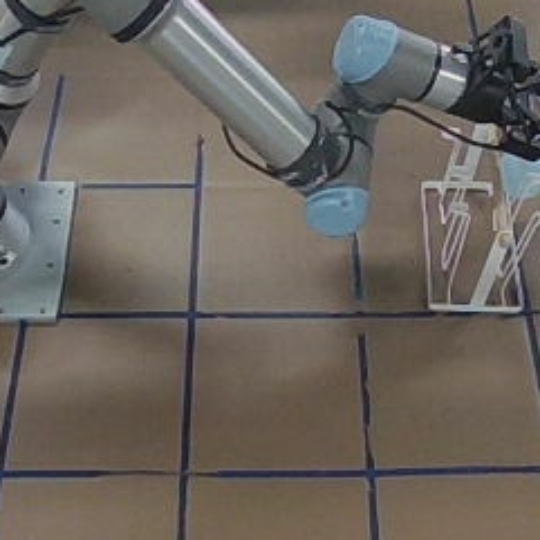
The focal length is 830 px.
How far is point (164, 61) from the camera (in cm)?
84.1
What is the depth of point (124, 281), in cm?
121.5
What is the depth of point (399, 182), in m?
1.299
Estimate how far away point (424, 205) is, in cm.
127.0
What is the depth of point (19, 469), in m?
1.067
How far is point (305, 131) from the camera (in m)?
0.924
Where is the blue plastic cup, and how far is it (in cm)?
(520, 178), 113.6 cm
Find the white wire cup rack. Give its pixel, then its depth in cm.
(476, 236), 123.7 cm
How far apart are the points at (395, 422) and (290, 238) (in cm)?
33.5
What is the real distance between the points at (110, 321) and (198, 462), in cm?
25.6
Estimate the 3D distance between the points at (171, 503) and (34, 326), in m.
0.339
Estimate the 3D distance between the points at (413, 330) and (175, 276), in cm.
35.4
